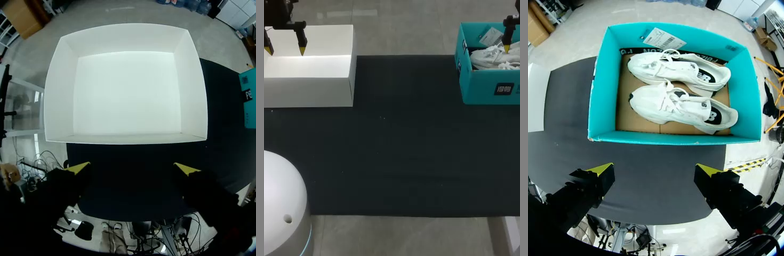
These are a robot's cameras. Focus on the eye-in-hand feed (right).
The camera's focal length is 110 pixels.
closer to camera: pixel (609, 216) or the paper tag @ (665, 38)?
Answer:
The paper tag @ (665, 38) is closer.
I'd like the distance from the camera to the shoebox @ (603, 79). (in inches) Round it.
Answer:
It's 9 in away.
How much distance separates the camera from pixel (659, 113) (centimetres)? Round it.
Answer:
It's 27 cm away.
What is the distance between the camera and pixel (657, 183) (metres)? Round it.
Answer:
About 0.35 m.
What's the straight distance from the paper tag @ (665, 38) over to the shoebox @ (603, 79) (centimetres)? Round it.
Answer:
I'd say 20 cm.
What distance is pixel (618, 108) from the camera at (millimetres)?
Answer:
Depth: 337 mm.
